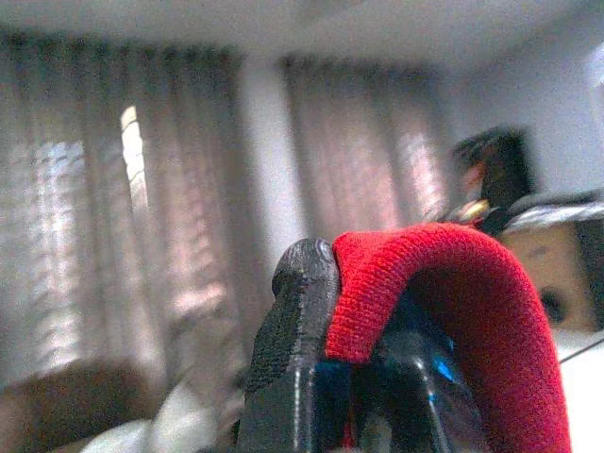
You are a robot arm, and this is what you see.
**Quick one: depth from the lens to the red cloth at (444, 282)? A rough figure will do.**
0.07 meters

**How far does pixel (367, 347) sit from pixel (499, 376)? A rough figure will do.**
0.03 meters

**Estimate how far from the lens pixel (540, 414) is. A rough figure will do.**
0.07 meters

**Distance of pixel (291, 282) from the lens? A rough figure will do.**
0.07 meters

